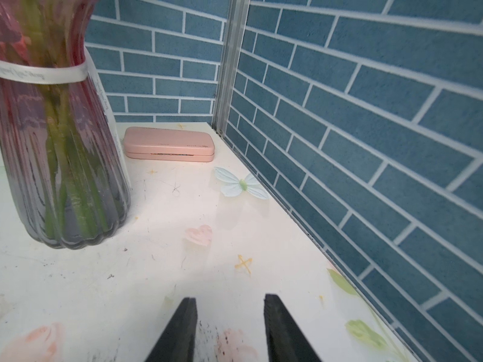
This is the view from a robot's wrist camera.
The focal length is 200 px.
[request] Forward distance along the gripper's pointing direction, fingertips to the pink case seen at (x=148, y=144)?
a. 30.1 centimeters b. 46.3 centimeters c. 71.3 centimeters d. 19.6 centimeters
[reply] a. 30.1 centimeters
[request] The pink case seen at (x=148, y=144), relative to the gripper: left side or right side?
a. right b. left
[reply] b. left
